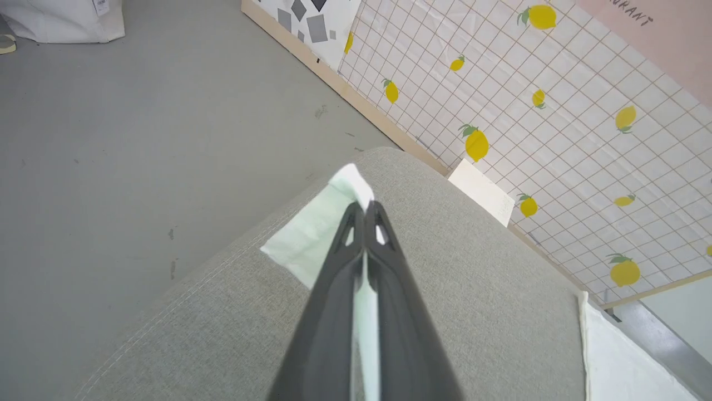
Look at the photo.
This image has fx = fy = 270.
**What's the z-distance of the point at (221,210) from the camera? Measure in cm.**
I'd say 69.8 cm.

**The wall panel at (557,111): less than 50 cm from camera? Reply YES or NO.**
NO

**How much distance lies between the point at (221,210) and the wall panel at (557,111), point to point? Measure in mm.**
They're about 922 mm apart.

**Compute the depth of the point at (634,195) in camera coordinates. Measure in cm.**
Maybe 70.5 cm.

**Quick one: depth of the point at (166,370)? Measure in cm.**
Roughly 19.6 cm.

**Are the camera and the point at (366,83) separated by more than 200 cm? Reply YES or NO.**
NO

